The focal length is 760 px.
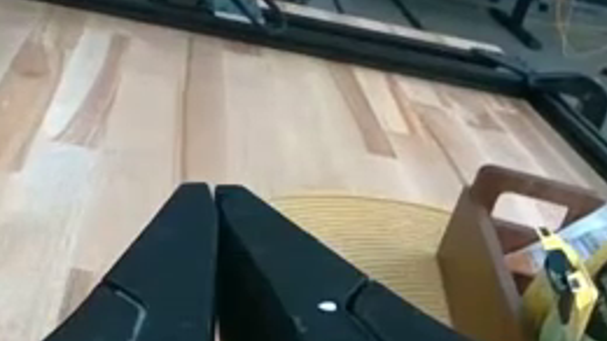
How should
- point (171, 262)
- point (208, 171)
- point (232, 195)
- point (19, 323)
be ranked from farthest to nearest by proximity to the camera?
point (208, 171) → point (19, 323) → point (232, 195) → point (171, 262)

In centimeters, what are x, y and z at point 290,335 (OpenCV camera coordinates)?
(-0.2, 1.5, 7.3)

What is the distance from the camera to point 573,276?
0.359m

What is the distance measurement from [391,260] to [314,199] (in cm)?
6.7

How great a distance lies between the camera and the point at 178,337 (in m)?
0.065

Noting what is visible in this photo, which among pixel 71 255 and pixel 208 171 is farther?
pixel 208 171

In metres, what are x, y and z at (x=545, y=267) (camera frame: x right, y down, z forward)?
(0.106, 0.042, 0.373)

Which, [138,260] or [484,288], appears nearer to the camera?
[138,260]

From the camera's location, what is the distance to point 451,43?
2.913 ft

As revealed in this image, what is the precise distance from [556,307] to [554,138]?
42.0 cm

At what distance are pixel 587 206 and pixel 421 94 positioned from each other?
1.025 ft

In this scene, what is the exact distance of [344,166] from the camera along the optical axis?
0.567 metres

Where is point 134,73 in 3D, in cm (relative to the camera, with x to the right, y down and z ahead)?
(-14.0, -8.0, 61.1)

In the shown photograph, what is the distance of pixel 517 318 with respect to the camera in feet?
1.202

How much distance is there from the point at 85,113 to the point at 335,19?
39.9 cm

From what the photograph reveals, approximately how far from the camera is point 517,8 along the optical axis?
402.9 cm

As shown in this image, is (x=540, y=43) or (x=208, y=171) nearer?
(x=208, y=171)

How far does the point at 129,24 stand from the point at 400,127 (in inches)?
10.71

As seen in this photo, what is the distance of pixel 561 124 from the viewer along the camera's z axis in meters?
0.775

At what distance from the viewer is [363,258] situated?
46.0 centimetres

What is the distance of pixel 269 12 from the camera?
2.600 ft

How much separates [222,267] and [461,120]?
656 millimetres

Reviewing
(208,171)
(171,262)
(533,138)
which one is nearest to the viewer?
(171,262)
